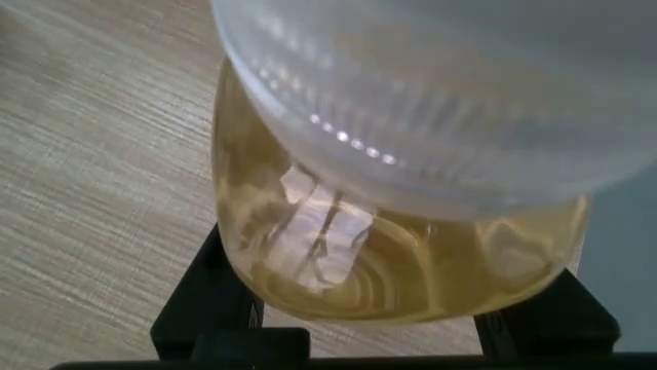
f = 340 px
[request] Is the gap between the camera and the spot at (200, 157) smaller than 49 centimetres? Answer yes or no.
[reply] yes
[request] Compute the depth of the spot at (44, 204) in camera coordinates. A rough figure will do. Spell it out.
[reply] nineteen centimetres
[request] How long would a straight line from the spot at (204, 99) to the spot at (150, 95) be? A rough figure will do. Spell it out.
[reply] three centimetres
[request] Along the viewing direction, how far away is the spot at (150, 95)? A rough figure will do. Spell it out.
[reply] twenty centimetres
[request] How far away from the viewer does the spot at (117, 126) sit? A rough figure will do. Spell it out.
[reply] twenty centimetres
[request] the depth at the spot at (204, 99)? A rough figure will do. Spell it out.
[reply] twenty centimetres
